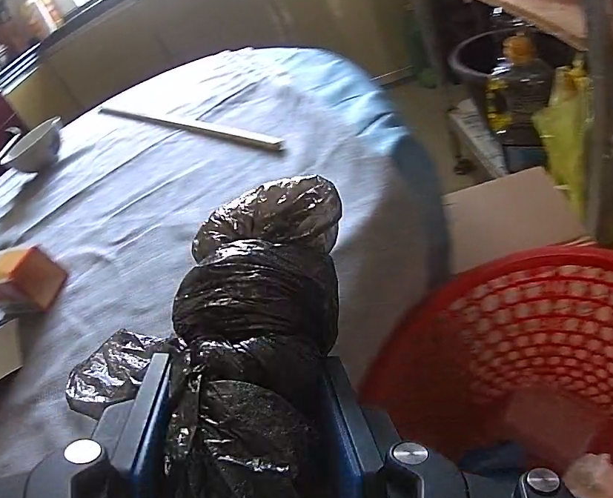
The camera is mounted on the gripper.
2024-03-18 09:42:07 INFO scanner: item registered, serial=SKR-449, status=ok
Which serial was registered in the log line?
SKR-449

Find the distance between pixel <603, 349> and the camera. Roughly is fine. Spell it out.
twenty-eight centimetres

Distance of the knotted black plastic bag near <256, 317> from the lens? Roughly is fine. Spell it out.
twelve centimetres

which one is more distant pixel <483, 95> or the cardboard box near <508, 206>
pixel <483, 95>

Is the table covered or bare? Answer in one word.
Covered

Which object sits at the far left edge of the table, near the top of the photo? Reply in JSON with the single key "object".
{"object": "bowl"}

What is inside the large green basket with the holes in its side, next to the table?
The basket is red, not green.

